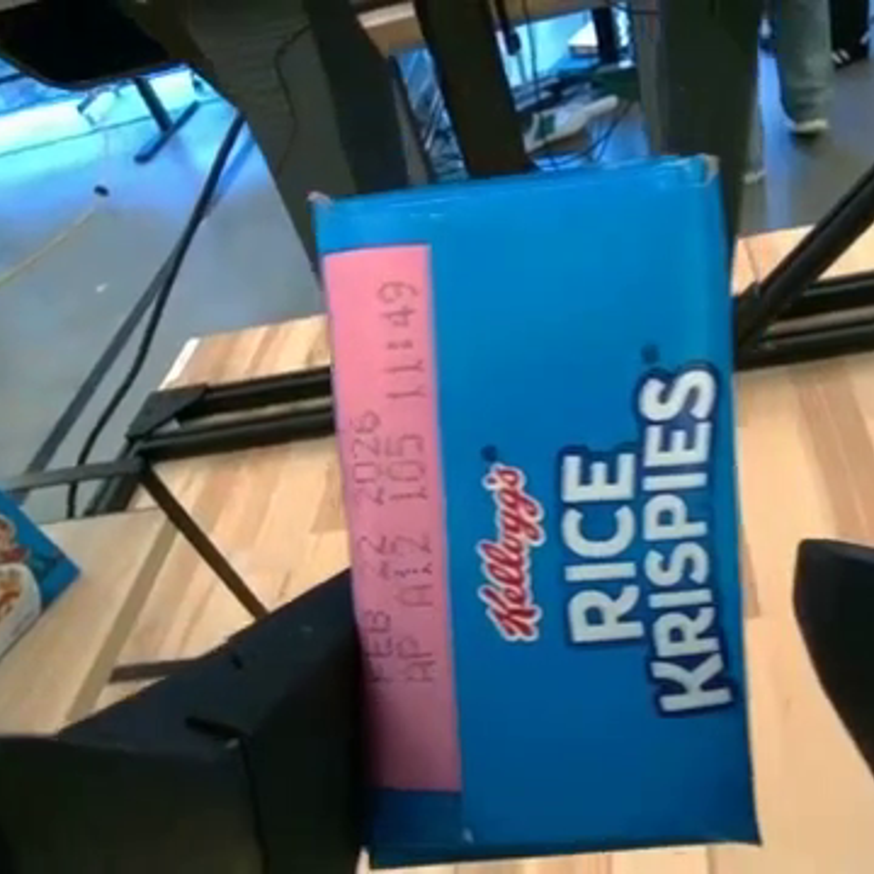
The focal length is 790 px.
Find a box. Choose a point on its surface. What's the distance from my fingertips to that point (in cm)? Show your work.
Where the fingertips would meet: at (604, 581), depth ≈ 11.0 cm
Box: at (528, 290), depth ≈ 8.1 cm
Ahead = object depth - fingertip depth = 8.1 - 11.0 = -2.9 cm
Right of the fingertips ≈ -1.0 cm
Down from the fingertips ≈ -3.5 cm
Straight-line distance = sqrt(ahead^2 + right^2 + down^2) = sqrt((-2.9)^2 + (-1.0)^2 + (-3.5)^2) = 4.7 cm
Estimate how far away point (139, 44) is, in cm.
15.8
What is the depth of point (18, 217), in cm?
369.4
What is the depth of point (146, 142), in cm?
394.0
